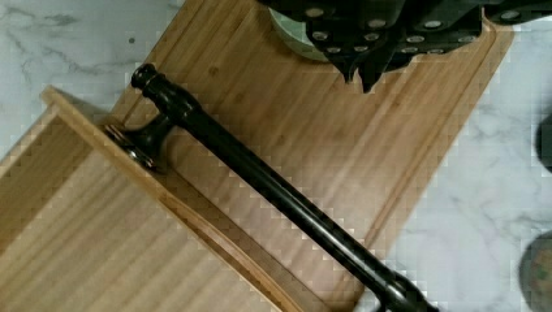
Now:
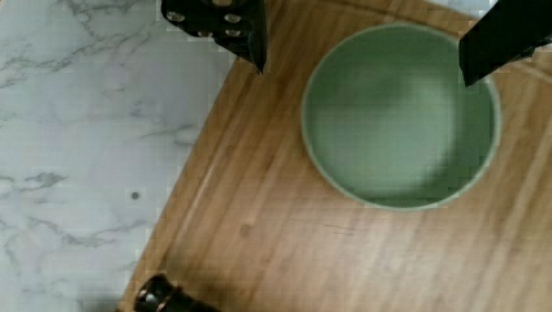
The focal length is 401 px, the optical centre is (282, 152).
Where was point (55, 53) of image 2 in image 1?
out of view
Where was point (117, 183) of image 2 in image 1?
[119, 30]
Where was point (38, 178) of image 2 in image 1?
[55, 18]
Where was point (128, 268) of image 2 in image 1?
[119, 91]
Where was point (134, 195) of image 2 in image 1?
[131, 40]
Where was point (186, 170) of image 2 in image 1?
[175, 22]
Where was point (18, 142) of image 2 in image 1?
out of view
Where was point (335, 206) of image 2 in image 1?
[281, 60]
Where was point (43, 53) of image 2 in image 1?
out of view
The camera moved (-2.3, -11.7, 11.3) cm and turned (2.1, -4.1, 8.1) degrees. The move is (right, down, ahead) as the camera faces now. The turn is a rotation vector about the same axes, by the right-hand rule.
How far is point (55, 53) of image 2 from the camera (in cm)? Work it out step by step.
Match in image 1: out of view, so can't triangulate
Depth: about 35.4 cm
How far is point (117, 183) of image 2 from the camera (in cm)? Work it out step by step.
Match in image 1: (119, 30)
Lens distortion: small
Without the rotation = (119, 30) rotated by (-2.1, 4.1, -8.1) degrees = (139, 70)
Parallax in y = 70 - 183 = -113 px
Pixels from centre = 70 - 152 = -82 px
Depth = (focal length * move down - pixels from centre * move ahead) / parallax = (401 * (-11.7) - (-82) * 11.3) / (-113) = (-4691.7 - (-926.6)) / (-113) = -3765.1 / (-113) = 33.3 cm
